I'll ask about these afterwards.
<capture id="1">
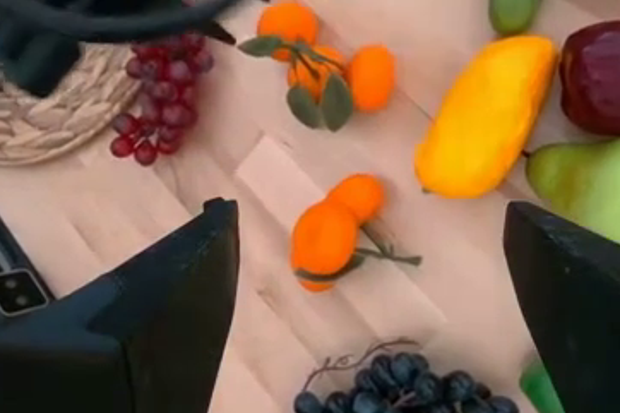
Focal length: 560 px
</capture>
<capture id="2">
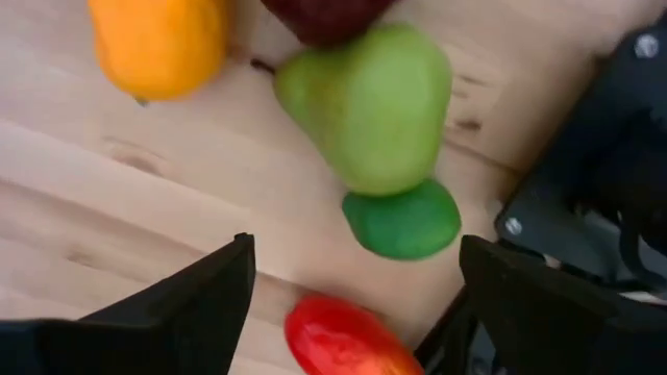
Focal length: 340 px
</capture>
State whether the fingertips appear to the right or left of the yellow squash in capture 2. Right.
